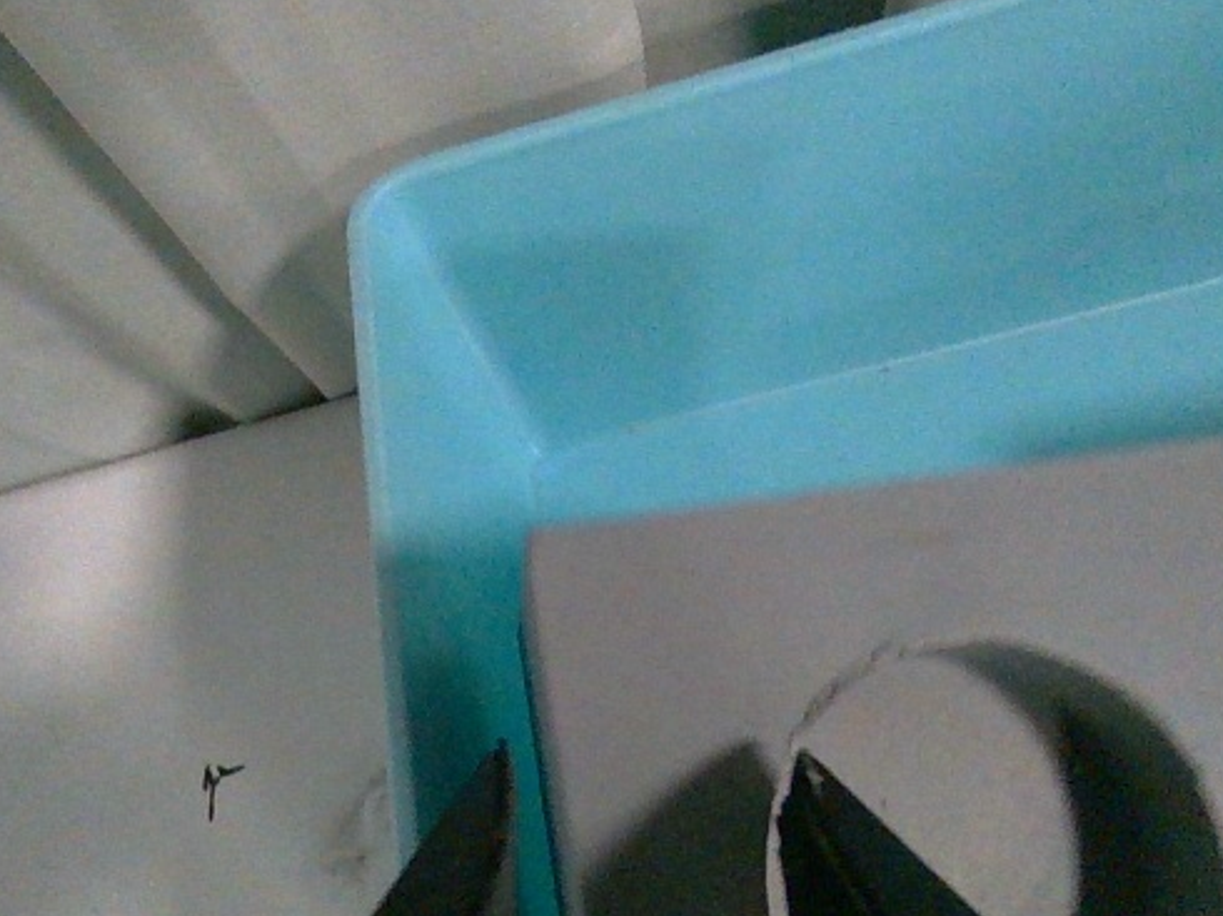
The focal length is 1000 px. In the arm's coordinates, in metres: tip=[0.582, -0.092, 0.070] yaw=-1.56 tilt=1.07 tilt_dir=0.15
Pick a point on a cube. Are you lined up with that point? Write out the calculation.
Cube: at (939, 587)
Where the gripper would land if lowered straight down: (643, 800)
Offset right in the picture ≈ 0.034 m
Offset up in the picture ≈ 0.020 m
Picture right, in the arm's axes = (cos(yaw), sin(yaw)) = (cos(-1.56), sin(-1.56)) = (0.011, -1.000)
Picture up, in the arm's axes = (-sin(yaw), cos(yaw)) = (1.000, 0.011)
Move = offset right × picture right + offset up × picture up = 0.034 × (0.011, -1.000) + 0.020 × (1.000, 0.011) = (0.020, -0.034) m
Goal = tip + move = (0.582, -0.092) + (0.020, -0.034) = (0.602, -0.126) m
Distance to move = √(0.020² + (-0.034)²) = 0.039 m
Lined up (within 0.02 m)? 0.039 ≥ 0.02, so no
